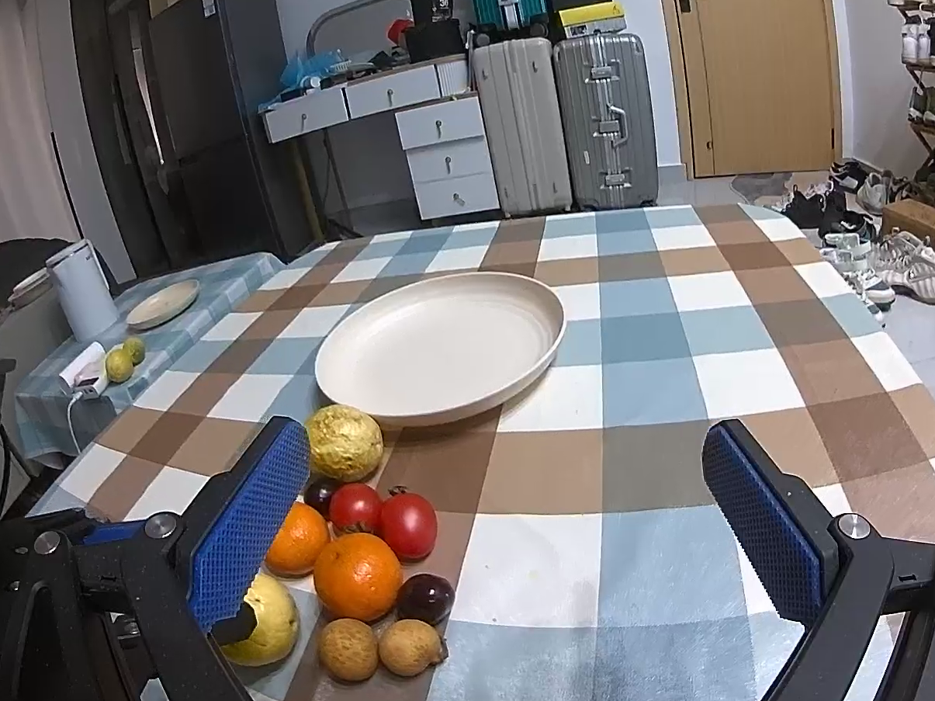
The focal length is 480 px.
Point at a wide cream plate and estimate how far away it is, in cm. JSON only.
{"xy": [438, 349], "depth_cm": 40.0}
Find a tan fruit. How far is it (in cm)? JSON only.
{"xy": [348, 643], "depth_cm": 15.4}
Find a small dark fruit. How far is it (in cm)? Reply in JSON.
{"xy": [426, 598], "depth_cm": 17.9}
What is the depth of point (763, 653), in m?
0.14
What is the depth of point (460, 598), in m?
0.20
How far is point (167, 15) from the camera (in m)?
1.88
